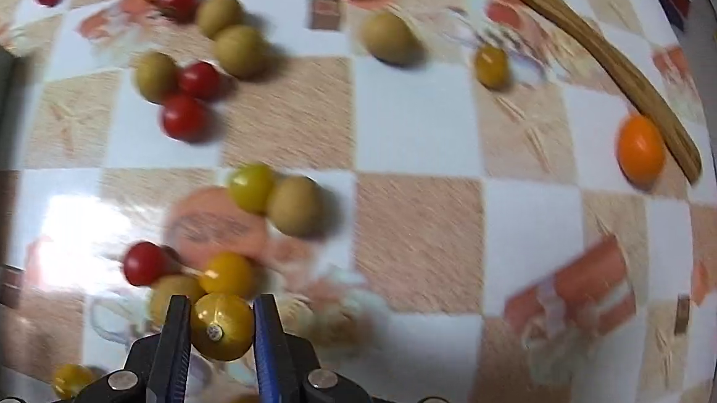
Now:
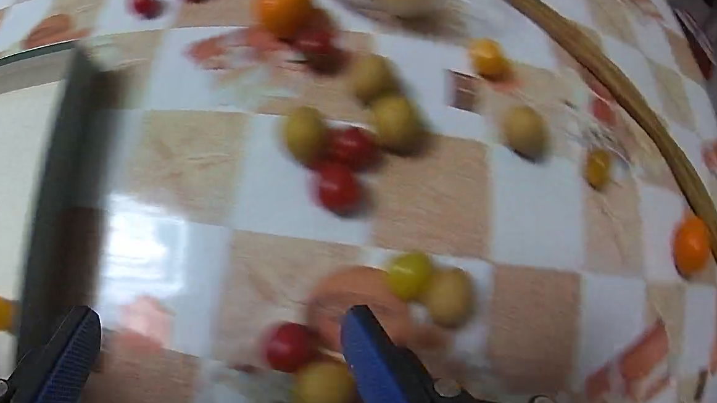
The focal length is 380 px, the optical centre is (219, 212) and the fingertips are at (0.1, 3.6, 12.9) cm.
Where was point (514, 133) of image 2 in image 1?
[372, 41]
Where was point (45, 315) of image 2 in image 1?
out of view
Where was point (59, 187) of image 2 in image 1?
out of view
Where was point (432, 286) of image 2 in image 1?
[275, 195]
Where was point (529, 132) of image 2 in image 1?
[387, 37]
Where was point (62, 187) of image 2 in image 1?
out of view
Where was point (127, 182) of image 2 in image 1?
[29, 145]
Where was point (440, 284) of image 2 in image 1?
[282, 192]
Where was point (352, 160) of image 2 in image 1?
[197, 91]
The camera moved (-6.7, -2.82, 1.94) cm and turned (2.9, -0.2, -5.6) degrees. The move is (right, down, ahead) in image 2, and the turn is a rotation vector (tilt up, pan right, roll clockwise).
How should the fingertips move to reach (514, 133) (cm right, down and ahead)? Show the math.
In image 1: (372, 41)
Lens distortion: too large to triangulate
Estimated depth ≈ 14.6 cm
Right of the camera ≈ 14.9 cm
Down from the camera ≈ -4.0 cm
Offset = (right, down, depth) - fingertips = (14.9, -4.0, 14.6) - (0.1, 3.6, 12.9) = (14.8, -7.6, 1.7) cm
Would the fingertips close on that exact spot? no
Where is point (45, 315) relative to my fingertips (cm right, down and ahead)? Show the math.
In image 1: out of view, so can't triangulate
Estimated depth ≈ 18.1 cm
Right of the camera ≈ -9.2 cm
Down from the camera ≈ 5.4 cm
Offset = (right, down, depth) - fingertips = (-9.2, 5.4, 18.1) - (0.1, 3.6, 12.9) = (-9.3, 1.8, 5.2) cm
Would the fingertips close on that exact spot? no
